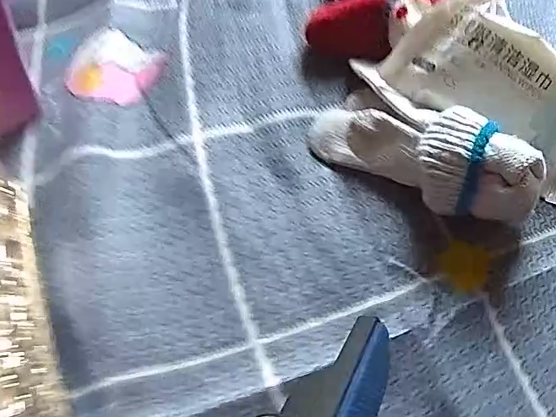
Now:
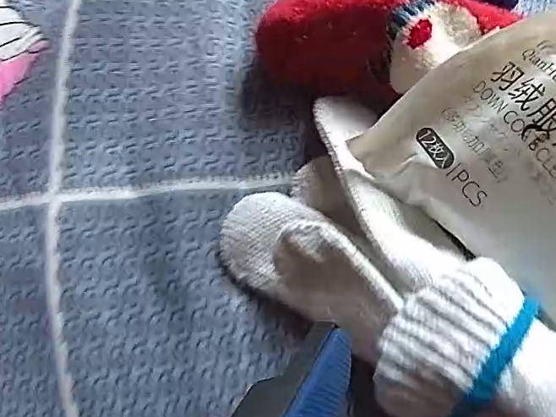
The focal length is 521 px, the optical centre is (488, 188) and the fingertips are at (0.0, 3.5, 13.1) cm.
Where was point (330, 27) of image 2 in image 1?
[351, 19]
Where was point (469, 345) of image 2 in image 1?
[463, 136]
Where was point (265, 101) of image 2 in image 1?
[318, 67]
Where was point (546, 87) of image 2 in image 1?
[475, 20]
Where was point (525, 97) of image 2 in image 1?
[465, 27]
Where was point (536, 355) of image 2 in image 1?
[501, 140]
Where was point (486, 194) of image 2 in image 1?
[456, 79]
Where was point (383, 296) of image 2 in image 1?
[412, 135]
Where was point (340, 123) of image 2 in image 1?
[367, 65]
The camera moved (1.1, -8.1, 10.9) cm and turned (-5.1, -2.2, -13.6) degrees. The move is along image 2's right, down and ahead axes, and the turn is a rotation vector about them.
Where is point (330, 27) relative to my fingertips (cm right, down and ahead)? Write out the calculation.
Match in image 1: (351, 19)
Lens distortion: large, but it has little effect on this depth
With the camera's turn undone = (351, 19) rotated by (5.1, 2.2, 13.6) degrees = (418, -58)
Disparity in x = 418 - 330 = 88 px
Pixels from centre = 418 - 488 = -70 px
Depth = (focal length × move right - pixels from centre × move ahead) / disparity = (521 × 1.1 - (-70) × 10.9) / 88 = (573.1 - (-763)) / 88 = 1336.1 / 88 = 15.2 cm
Right of the camera ≈ -4.9 cm
Down from the camera ≈ -5.0 cm
Offset = (right, down, depth) - fingertips = (-4.9, -5.0, 15.2) - (0.0, 3.5, 13.1) = (-4.9, -8.5, 2.1) cm
Between the fingers? no
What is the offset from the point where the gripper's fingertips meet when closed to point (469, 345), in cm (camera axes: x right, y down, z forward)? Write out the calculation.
Match in image 1: (463, 136)
Lens distortion: small
With the camera's turn undone = (463, 136) rotated by (5.1, 2.2, 13.6) degrees = (501, 87)
Disparity in y = 87 - 345 = -258 px
Pixels from centre = 87 - 188 = -101 px
Depth = (focal length × move down - pixels from centre × move ahead) / disparity = (521 × (-8.1) - (-101) × 10.9) / (-258) = (-4220.1 - (-1100.9)) / (-258) = -3119.2 / (-258) = 12.1 cm
Right of the camera = (x - centre x) × depth / focal length = (469 - 488) × 12.1 / 521 = -0.4 cm
Down from the camera = (y - centre y) × depth / focal length = (345 - 188) × 12.1 / 521 = 3.6 cm
Offset = (right, down, depth) - fingertips = (-0.4, 3.6, 12.1) - (0.0, 3.5, 13.1) = (-0.4, 0.1, -1.0) cm
Between the fingers? yes
